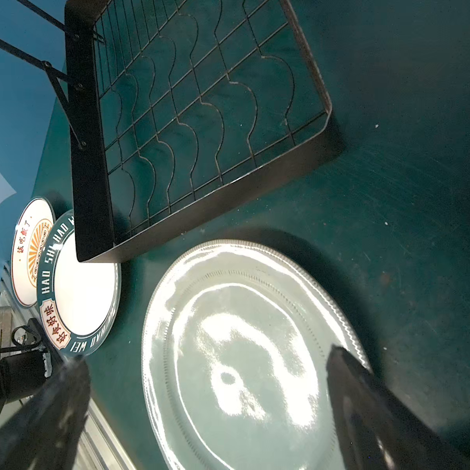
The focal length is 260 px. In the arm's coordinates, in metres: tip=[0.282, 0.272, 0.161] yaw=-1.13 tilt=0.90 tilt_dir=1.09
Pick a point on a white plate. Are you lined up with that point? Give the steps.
White plate: pixel (244, 325)
Spot straight below the gripper: (308, 316)
Gap right in the image ≈ -0.059 m
Gap up in the image ≈ -0.013 m
Image right, in the arm's axes = (cos(yaw), sin(yaw)) = (cos(-1.13), sin(-1.13)) = (0.427, -0.904)
Image up, in the arm's axes = (-sin(yaw), cos(yaw)) = (0.904, 0.427)
Move = gap right * image right + gap up * image up = -0.059 * (0.427, -0.904) + (-0.013) * (0.904, 0.427) = (-0.037, 0.048) m
Goal = tip + move = (0.282, 0.272) + (-0.037, 0.048) = (0.245, 0.320) m
Length of the move = sqrt((-0.037)^2 + 0.048^2) = 0.061 m
Lined up (within 0.02 m)? 0.061 >= 0.02, so no
